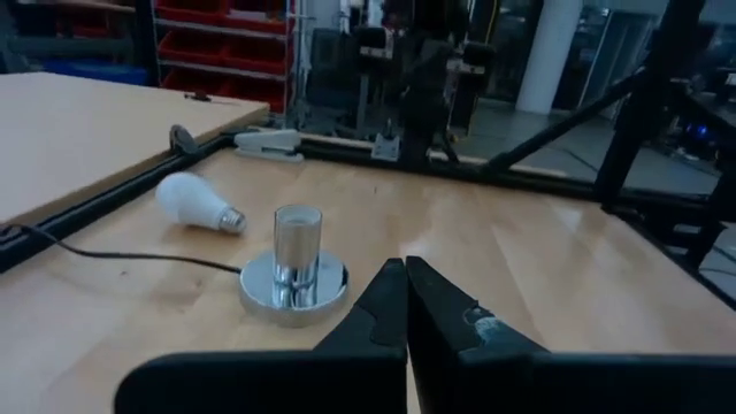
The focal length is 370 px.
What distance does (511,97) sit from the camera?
524.8 centimetres

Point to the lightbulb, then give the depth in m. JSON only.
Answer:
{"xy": [196, 201], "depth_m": 0.410}

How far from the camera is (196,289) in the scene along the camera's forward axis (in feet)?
1.091

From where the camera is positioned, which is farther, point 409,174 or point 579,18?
point 579,18

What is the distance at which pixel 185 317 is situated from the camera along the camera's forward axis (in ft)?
0.981

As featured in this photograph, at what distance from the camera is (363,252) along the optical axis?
16.84 inches

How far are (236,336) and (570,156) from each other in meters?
3.715

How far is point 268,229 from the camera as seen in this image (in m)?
0.447

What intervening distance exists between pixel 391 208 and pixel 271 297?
27.4cm

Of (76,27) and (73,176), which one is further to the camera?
(76,27)

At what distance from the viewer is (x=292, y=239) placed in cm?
30.5

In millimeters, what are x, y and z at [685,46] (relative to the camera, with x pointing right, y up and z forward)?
(480, 249, 561)

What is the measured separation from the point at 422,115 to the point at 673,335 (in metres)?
0.461

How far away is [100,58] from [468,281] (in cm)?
450.4

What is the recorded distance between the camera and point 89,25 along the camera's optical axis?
365.8 cm

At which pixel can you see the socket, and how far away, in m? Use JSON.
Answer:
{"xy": [296, 269], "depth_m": 0.313}

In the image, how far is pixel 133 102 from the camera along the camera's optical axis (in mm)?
931

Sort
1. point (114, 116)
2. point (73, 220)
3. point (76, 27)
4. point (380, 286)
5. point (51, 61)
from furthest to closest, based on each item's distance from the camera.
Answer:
point (76, 27) > point (51, 61) > point (114, 116) > point (73, 220) > point (380, 286)

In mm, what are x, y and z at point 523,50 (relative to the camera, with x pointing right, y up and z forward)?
(2089, 2188, 5046)
